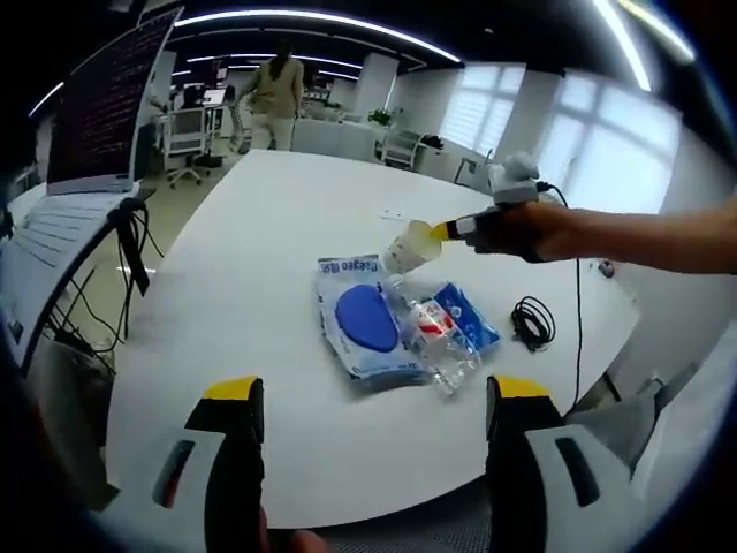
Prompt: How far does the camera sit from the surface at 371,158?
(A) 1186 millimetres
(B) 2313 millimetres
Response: (A) 1186 millimetres

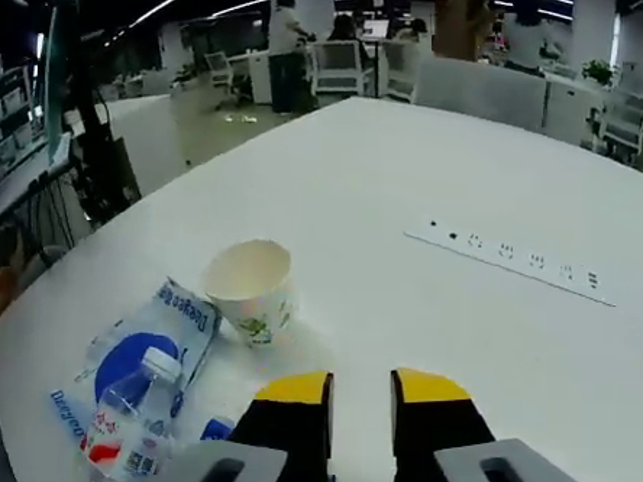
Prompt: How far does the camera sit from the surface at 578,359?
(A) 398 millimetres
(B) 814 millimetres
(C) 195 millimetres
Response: (C) 195 millimetres

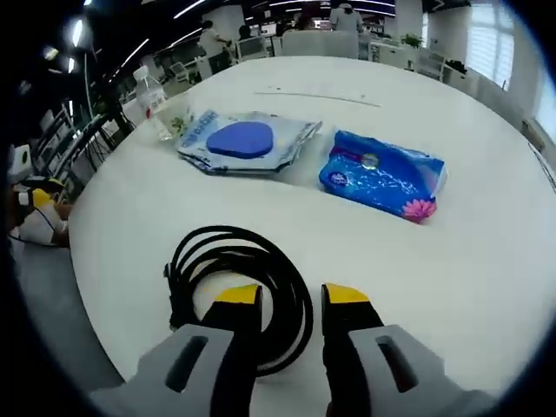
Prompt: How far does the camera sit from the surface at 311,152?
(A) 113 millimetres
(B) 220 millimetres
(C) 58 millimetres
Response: (B) 220 millimetres

